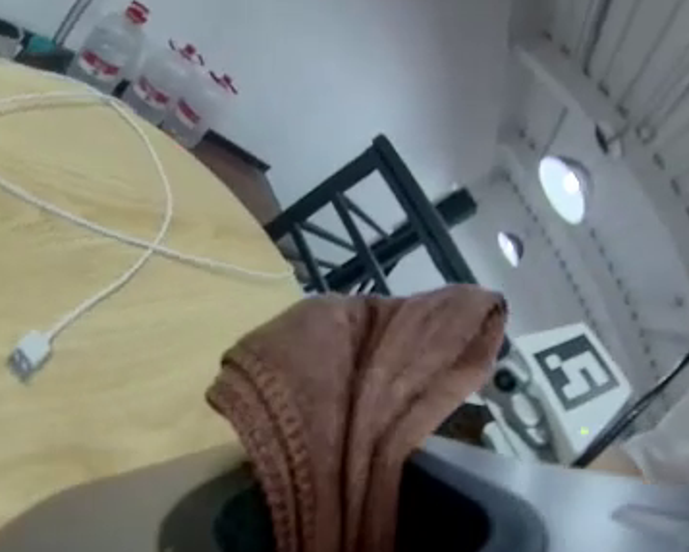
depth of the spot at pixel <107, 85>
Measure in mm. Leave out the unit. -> 1102
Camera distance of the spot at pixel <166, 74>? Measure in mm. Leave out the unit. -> 1287
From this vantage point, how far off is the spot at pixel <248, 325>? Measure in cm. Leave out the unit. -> 29.8
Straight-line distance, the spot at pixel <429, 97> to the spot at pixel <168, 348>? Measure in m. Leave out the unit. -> 2.928
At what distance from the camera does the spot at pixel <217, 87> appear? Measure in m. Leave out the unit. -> 1.539
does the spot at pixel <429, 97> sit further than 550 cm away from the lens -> No.
